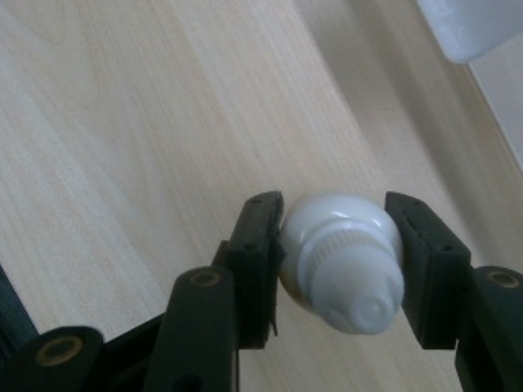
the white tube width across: 0.028 m
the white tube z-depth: 0.071 m
